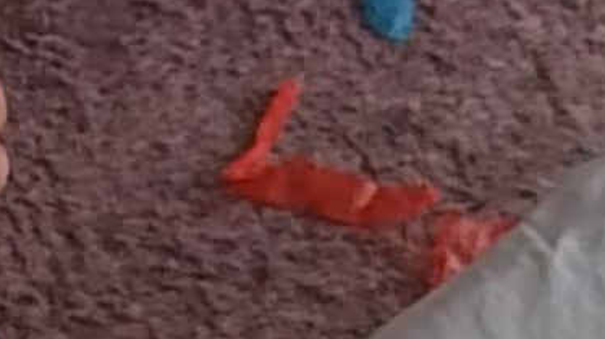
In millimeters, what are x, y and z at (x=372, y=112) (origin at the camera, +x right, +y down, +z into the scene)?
(90, -73, 1646)

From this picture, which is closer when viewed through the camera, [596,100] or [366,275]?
[366,275]

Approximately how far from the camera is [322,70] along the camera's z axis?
1.697 m

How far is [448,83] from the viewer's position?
1.667 meters

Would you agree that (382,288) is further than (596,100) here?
No

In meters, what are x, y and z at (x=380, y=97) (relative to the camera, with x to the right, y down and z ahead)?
(0.101, -0.092, 1.663)

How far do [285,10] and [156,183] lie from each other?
353 mm

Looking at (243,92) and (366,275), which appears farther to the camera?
(243,92)

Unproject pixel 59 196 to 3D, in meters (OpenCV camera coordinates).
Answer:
(-0.292, 0.032, 1.535)

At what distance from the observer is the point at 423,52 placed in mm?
1706

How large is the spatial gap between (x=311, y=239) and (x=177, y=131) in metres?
0.243

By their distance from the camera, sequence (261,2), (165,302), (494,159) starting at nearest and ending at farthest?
1. (165,302)
2. (494,159)
3. (261,2)

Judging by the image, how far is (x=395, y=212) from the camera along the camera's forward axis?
60.14 inches

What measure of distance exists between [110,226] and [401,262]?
345 millimetres

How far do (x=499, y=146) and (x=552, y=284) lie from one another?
2.643 feet

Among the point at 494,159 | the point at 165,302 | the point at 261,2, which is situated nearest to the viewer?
the point at 165,302

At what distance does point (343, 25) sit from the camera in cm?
174.1

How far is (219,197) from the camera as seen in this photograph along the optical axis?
60.36 inches

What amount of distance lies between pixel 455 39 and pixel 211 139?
0.362 m

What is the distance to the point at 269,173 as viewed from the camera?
1.555m

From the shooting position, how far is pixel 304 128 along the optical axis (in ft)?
5.314

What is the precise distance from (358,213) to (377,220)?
0.079 ft

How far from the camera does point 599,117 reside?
1.636 metres
